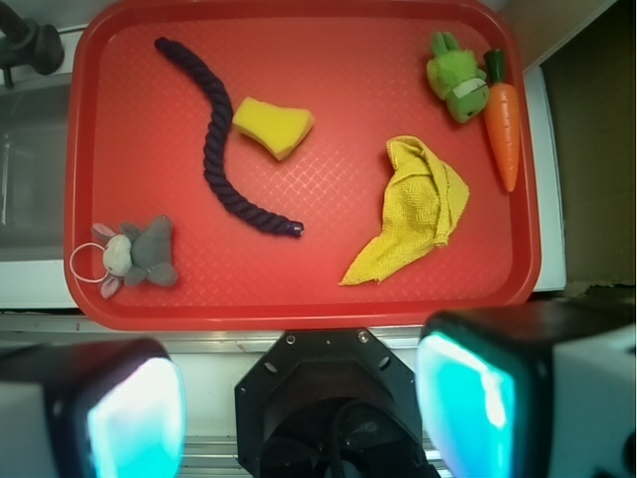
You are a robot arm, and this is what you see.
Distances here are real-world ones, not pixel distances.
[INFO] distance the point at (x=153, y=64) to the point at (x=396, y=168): 23.7 centimeters
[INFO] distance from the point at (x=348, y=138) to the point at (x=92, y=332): 28.3 centimeters
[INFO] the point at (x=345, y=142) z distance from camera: 28.9 centimeters
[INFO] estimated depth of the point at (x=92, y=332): 27.7 centimeters
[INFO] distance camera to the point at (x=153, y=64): 28.9 centimeters
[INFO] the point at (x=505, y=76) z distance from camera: 28.4 centimeters
